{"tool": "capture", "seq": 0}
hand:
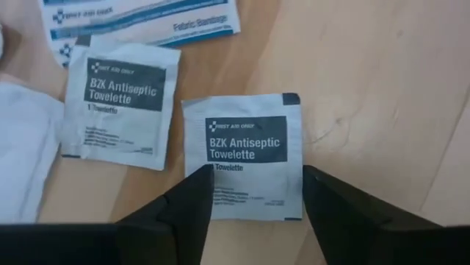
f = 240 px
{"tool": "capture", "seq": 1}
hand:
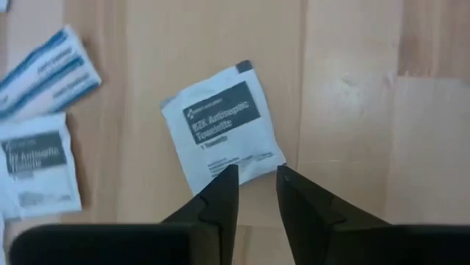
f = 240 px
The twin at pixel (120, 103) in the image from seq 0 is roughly 1.8 inches across.
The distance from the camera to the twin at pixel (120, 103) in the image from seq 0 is 3.9 inches.
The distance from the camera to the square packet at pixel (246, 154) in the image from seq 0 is 3.9 inches.
